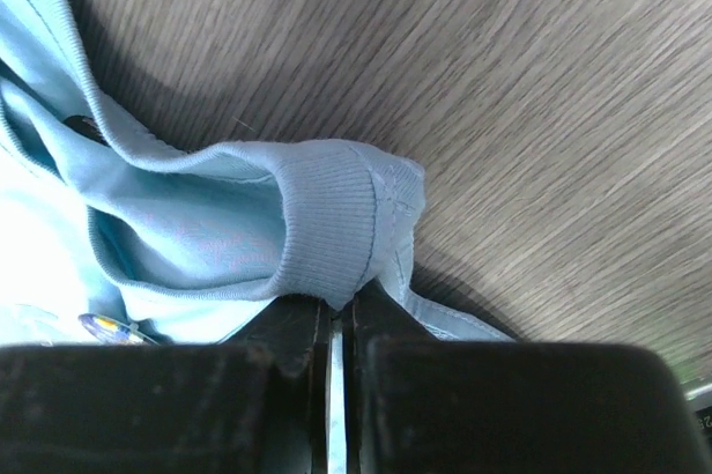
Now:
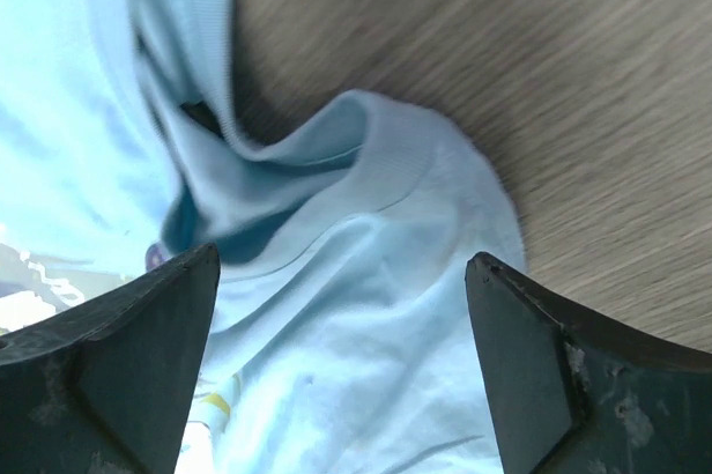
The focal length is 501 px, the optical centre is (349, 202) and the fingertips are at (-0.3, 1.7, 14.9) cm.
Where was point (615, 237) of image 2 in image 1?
[538, 206]
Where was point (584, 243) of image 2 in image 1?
[509, 217]
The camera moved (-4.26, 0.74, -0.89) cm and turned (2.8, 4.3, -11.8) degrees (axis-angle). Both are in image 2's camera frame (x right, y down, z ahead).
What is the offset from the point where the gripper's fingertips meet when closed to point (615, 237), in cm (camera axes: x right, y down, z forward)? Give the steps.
In image 1: (538, 206)
Lens distortion: small
With the camera's turn undone = (538, 206) rotated by (-2.8, -4.3, 11.8) degrees = (490, 264)
Shift in x = 490 − 615 = -125 px
Pixels from centre = 490 − 349 = 141 px
Depth = (focal length × move right − pixels from centre × move ahead) / shift = (501 × (-4.26) − 141 × (-0.89)) / (-125) = (-2134.26 − (-125.49)) / (-125) = -2008.77 / (-125) = 16.1 cm
Right of the camera = (x − centre x) × depth / focal length = (615 − 349) × 16.1 / 501 = 8.5 cm
Down from the camera = (y − centre y) × depth / focal length = (237 − 202) × 16.1 / 501 = 1.1 cm
From the fingertips = (right, down, depth) − fingertips = (8.5, 1.1, 16.1) − (-0.3, 1.7, 14.9) = (8.8, -0.6, 1.2) cm
Would the fingertips close on that exact spot? no
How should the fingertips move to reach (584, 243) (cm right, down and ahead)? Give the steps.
In image 1: (509, 217)
Lens distortion: small
With the camera's turn undone = (509, 217) rotated by (-2.8, -4.3, 11.8) degrees = (461, 269)
Shift in x = 461 − 584 = -123 px
Pixels from centre = 461 − 349 = 112 px
Depth = (focal length × move right − pixels from centre × move ahead) / shift = (501 × (-4.26) − 112 × (-0.89)) / (-123) = (-2134.26 − (-99.68)) / (-123) = -2034.58 / (-123) = 16.5 cm
Right of the camera = (x − centre x) × depth / focal length = (584 − 349) × 16.5 / 501 = 7.7 cm
Down from the camera = (y − centre y) × depth / focal length = (243 − 202) × 16.5 / 501 = 1.4 cm
From the fingertips = (right, down, depth) − fingertips = (7.7, 1.4, 16.5) − (-0.3, 1.7, 14.9) = (8.0, -0.3, 1.6) cm
Would the fingertips close on that exact spot? no
